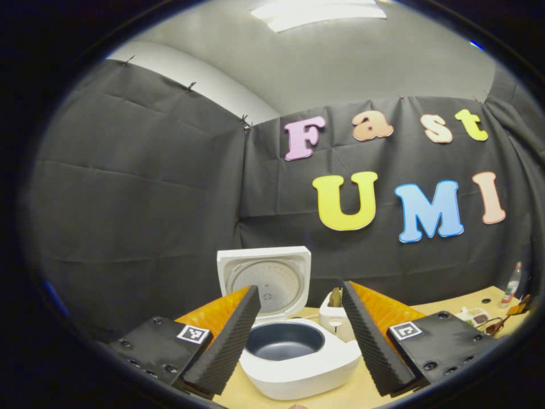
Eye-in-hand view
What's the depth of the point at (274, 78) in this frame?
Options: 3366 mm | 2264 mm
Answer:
2264 mm
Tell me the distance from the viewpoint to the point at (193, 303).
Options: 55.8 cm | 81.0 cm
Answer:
81.0 cm
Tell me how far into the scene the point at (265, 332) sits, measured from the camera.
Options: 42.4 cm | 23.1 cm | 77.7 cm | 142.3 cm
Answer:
42.4 cm
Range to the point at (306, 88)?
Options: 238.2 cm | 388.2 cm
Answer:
238.2 cm
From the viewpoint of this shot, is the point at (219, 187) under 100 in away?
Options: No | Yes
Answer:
Yes
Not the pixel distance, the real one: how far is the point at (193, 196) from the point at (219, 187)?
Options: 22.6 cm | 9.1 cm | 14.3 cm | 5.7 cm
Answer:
22.6 cm
